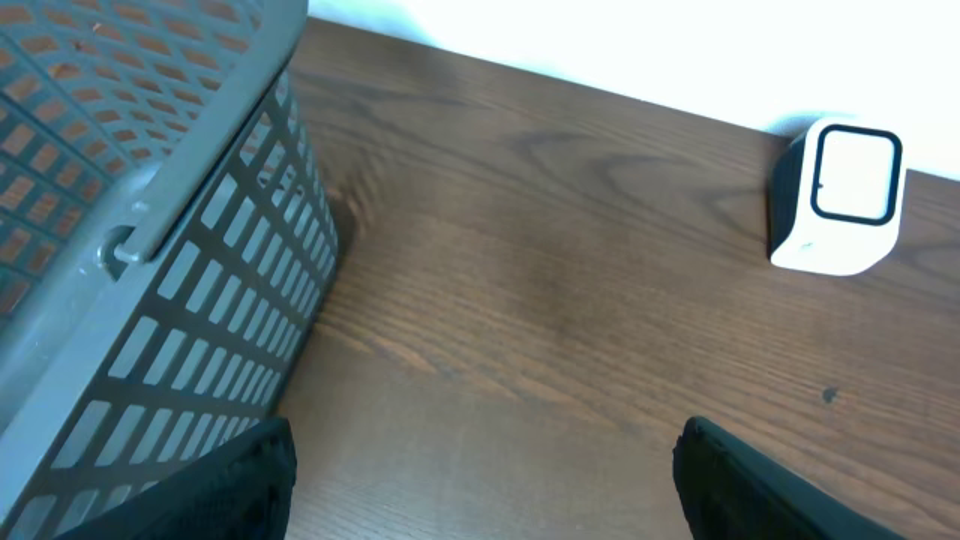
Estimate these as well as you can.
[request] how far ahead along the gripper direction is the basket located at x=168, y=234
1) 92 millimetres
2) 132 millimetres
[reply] 1
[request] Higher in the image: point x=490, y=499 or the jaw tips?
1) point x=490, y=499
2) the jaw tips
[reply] 2
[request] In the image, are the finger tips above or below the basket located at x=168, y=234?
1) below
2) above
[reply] 1
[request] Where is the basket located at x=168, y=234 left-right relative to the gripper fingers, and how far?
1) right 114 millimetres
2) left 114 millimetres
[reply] 2
